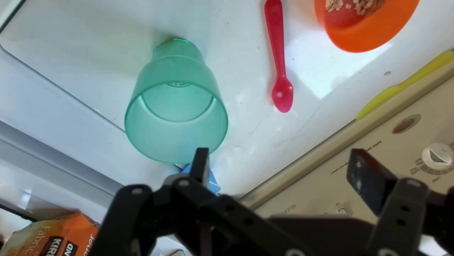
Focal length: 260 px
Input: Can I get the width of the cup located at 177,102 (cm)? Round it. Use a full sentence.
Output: In reality, the cup located at 177,102 is 9 centimetres wide.
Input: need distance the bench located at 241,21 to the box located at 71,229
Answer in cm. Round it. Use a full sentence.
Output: In the real scene, the bench located at 241,21 and the box located at 71,229 are separated by 42 centimetres, point to point.
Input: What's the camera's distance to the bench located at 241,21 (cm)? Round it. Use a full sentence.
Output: The range from the camera to the bench located at 241,21 is 32 centimetres.
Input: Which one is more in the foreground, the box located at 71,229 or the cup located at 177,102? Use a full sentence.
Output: Out of the box located at 71,229 and the cup located at 177,102, closest to the camera is the cup.
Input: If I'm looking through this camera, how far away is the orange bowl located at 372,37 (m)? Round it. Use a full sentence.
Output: From the lens, the orange bowl located at 372,37 is about 0.32 metres away.
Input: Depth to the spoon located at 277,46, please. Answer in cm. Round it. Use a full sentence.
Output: The distance between the lens and the spoon located at 277,46 is 33 centimetres.
